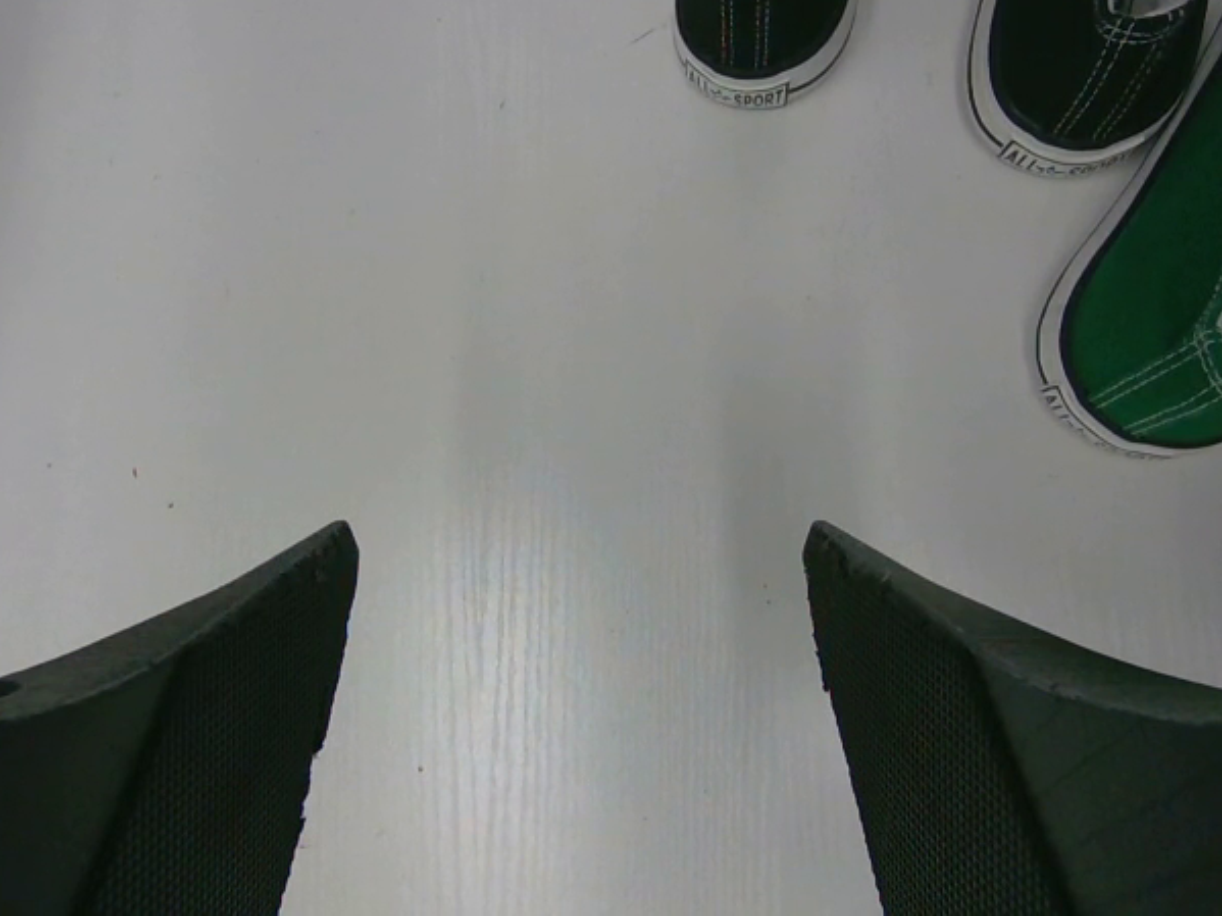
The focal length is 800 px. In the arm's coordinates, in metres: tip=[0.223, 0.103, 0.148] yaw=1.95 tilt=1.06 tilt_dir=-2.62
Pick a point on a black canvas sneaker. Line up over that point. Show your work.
Black canvas sneaker: at (764, 3)
Going straight down, the gripper lands at: (678, 555)
Gap right in the picture ≈ 0.039 m
Gap up in the picture ≈ 0.166 m
Picture right, in the arm's axes = (cos(yaw), sin(yaw)) = (cos(1.95), sin(1.95)) = (-0.370, 0.929)
Picture up, in the arm's axes = (-sin(yaw), cos(yaw)) = (-0.929, -0.370)
Move = gap right × picture right + gap up × picture up = 0.039 × (-0.370, 0.929) + 0.166 × (-0.929, -0.370) = (-0.169, -0.025) m
New position = tip + move = (0.223, 0.103) + (-0.169, -0.025) = (0.054, 0.078) m
Length of the move = √((-0.169)² + (-0.025)²) = 0.171 m
Lined up before moving (within 0.02 m)? 0.171 ≥ 0.02, so no
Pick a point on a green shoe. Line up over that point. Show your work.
Green shoe: at (1141, 325)
Going straight down, the gripper lands at: (678, 555)
Gap right in the picture ≈ 0.133 m
Gap up in the picture ≈ 0.057 m
Picture right, in the arm's axes = (cos(yaw), sin(yaw)) = (cos(1.95), sin(1.95)) = (-0.370, 0.929)
Picture up, in the arm's axes = (-sin(yaw), cos(yaw)) = (-0.929, -0.370)
Move = gap right × picture right + gap up × picture up = 0.133 × (-0.370, 0.929) + 0.057 × (-0.929, -0.370) = (-0.102, 0.102) m
New position = tip + move = (0.223, 0.103) + (-0.102, 0.102) = (0.121, 0.205) m
Length of the move = √((-0.102)² + 0.102²) = 0.144 m
Lined up before moving (within 0.02 m)? 0.144 ≥ 0.02, so no
